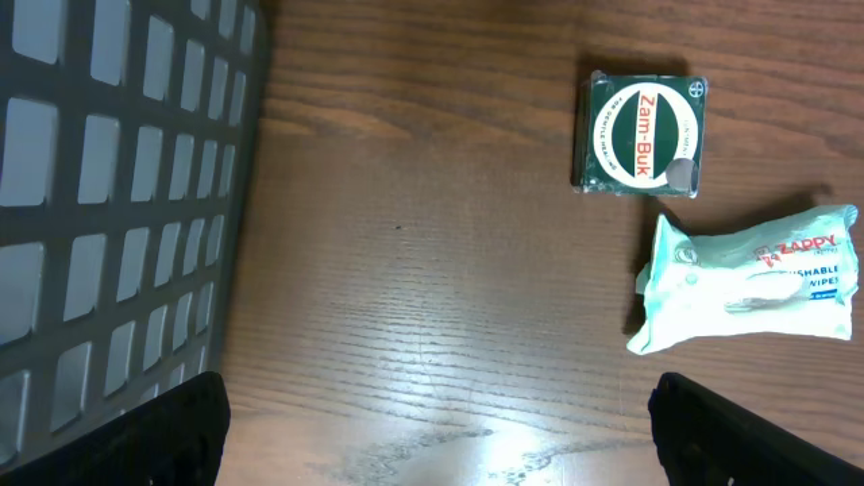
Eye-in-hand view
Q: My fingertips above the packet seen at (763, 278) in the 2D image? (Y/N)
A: N
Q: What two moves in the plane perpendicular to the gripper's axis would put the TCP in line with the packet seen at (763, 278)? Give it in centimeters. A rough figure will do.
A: 17 cm right; 4 cm down
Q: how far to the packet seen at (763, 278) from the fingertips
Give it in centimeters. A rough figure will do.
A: About 22 cm
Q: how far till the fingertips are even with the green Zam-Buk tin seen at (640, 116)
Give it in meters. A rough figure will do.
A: About 0.17 m
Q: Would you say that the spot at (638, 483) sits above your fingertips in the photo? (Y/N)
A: N
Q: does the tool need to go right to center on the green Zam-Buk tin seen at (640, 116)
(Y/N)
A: Y
